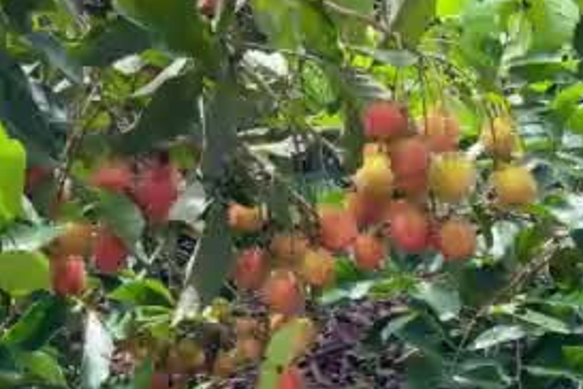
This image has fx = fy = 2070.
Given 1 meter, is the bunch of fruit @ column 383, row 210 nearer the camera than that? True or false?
false
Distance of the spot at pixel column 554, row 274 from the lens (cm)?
I'd estimate 247.0 centimeters.
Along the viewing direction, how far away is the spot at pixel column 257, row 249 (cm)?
Roughly 194.4 centimeters from the viewpoint.
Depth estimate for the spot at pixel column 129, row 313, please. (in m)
Roughly 2.195 meters.
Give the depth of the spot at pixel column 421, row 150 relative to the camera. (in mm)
Maybe 1844 millimeters.
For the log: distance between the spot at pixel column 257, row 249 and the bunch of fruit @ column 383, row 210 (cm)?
approx 14.1 centimeters
